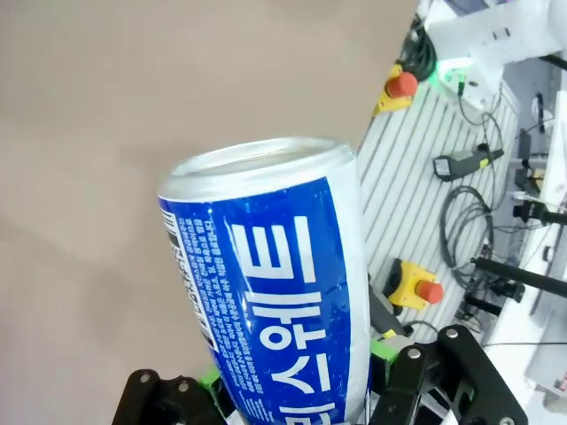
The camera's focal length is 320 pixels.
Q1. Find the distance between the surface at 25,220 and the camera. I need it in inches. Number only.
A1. 9.7

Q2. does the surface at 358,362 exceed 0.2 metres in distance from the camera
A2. no

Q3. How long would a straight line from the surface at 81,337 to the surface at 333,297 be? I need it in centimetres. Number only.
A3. 31.9

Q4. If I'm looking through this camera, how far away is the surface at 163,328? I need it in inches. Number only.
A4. 12.6

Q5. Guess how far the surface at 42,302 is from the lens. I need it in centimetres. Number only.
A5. 25.9

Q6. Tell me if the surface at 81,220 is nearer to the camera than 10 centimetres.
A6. no

